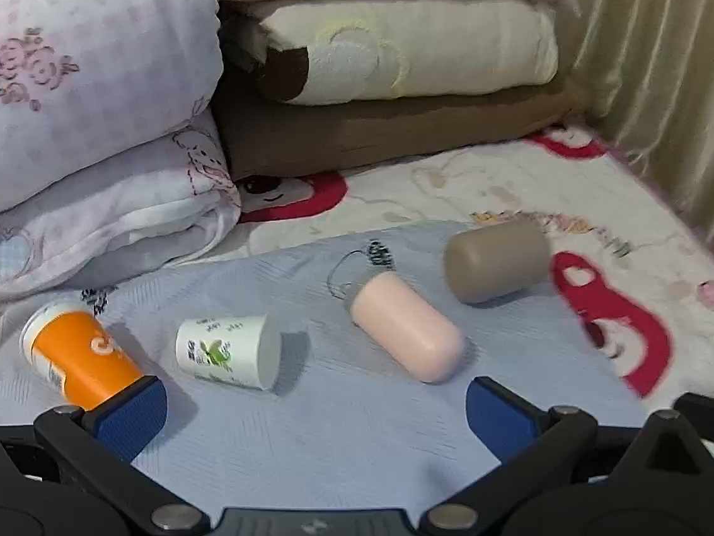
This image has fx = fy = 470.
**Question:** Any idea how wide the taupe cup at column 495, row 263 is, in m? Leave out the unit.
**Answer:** 0.078

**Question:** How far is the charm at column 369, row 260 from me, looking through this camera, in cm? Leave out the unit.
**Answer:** 53.4

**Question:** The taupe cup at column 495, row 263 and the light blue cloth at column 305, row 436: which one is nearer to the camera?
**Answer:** light blue cloth

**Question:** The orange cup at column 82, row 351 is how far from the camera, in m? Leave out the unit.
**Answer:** 0.362

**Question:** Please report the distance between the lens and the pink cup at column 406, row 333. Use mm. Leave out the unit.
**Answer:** 405

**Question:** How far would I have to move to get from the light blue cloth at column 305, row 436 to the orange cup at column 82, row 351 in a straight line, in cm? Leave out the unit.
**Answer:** 20.4

